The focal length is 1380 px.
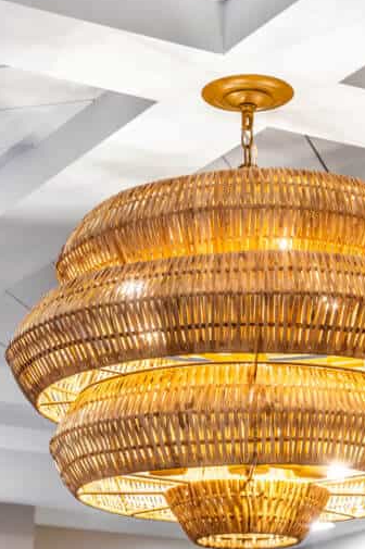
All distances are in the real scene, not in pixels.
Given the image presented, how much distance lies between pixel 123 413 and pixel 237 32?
21.5 inches

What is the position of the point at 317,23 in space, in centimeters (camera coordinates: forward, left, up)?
(182, -18, 33)

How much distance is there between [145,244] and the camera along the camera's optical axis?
5.87 feet

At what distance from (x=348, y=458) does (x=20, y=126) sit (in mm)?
983

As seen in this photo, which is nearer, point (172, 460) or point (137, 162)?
point (172, 460)

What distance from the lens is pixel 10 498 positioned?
15.1 feet

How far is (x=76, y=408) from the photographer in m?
1.83

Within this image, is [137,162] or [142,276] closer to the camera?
[142,276]

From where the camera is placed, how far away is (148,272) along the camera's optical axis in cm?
170

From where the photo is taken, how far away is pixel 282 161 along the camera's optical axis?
2541 mm

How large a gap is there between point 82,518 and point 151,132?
289 cm

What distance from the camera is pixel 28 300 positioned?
3271mm

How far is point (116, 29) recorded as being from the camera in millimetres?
1844

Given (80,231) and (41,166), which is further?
(41,166)

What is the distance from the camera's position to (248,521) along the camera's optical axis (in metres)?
1.83

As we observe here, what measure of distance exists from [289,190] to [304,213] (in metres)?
0.04

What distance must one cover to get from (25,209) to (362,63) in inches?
30.2

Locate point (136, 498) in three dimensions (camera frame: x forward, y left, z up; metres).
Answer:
(1.97, 0.07, -0.32)

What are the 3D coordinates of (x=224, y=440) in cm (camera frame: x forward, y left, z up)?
(167, -5, -20)

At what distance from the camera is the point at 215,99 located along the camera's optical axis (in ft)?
6.74

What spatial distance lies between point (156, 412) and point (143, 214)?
26 cm
